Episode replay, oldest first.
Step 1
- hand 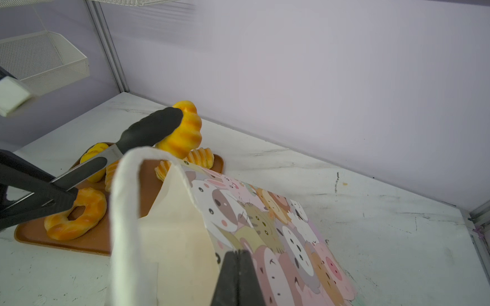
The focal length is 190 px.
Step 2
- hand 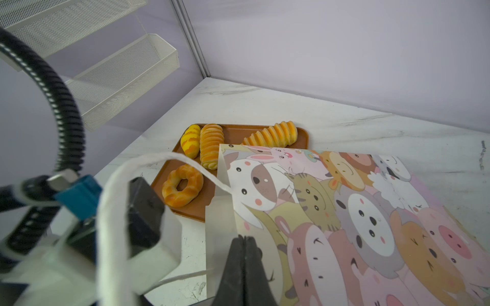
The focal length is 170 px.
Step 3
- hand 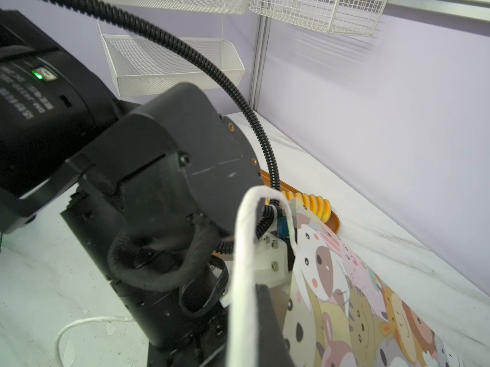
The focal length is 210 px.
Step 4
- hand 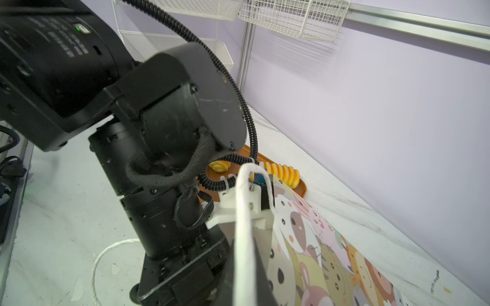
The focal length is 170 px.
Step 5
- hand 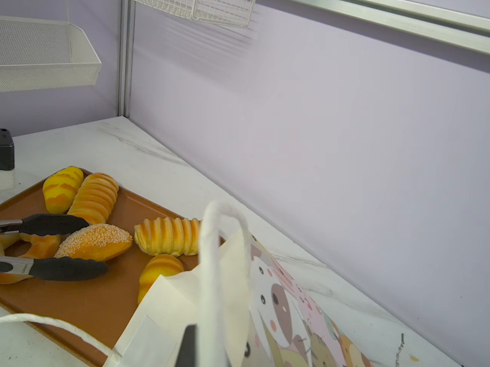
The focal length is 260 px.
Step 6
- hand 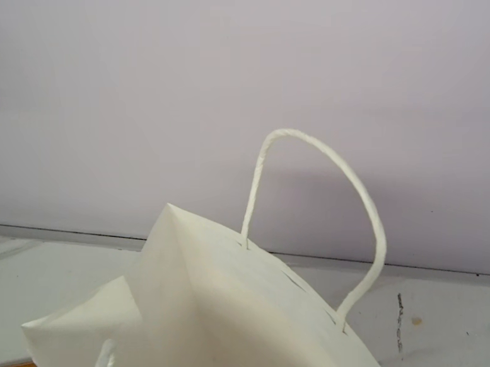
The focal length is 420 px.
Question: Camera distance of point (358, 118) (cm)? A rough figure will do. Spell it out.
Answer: forty-two centimetres

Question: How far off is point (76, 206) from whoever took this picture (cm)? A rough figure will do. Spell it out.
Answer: sixty-four centimetres

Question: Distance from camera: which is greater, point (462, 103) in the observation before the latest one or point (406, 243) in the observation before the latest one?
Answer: point (406, 243) in the observation before the latest one

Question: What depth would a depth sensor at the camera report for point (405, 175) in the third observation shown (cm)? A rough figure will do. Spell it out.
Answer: forty-seven centimetres

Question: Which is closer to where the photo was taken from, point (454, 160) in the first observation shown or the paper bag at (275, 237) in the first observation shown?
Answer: the paper bag at (275, 237) in the first observation shown

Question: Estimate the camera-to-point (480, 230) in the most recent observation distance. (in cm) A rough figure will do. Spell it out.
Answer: forty-seven centimetres

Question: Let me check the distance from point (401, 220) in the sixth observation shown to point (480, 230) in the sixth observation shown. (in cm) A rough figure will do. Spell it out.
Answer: nine centimetres

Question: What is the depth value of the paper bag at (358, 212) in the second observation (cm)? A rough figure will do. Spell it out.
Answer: eighteen centimetres

